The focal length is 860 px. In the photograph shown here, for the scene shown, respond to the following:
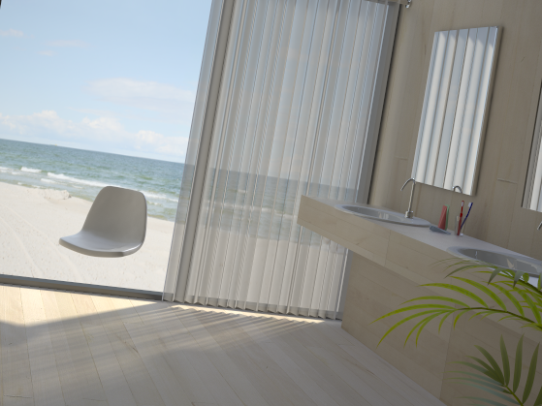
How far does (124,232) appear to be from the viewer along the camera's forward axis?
477 centimetres

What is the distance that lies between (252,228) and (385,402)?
1.53m

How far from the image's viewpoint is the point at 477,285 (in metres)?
1.75

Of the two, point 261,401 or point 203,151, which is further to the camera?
point 203,151

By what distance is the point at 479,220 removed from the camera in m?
4.39

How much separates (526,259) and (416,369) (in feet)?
3.44

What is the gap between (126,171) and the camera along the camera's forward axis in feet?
49.9

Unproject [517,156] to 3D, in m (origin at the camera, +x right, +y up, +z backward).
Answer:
(1.16, 0.23, -4.14)

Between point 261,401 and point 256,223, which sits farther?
point 256,223

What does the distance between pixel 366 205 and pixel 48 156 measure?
35.0ft

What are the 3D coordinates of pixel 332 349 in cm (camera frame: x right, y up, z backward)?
(33, -79, -488)

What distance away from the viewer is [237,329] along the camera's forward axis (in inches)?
193

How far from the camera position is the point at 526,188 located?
160 inches

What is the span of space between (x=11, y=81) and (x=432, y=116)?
11.2 metres

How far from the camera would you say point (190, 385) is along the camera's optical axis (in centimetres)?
381

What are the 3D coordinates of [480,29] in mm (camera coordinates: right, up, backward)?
(1098, 911, -4514)

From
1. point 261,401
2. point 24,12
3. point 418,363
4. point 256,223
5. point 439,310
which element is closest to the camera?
point 439,310

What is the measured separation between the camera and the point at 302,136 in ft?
17.3

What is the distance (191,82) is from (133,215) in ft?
35.0

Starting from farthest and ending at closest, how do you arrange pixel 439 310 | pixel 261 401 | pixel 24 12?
1. pixel 24 12
2. pixel 261 401
3. pixel 439 310

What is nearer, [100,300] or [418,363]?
[418,363]

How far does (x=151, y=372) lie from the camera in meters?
3.88

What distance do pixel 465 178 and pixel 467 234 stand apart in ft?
0.92
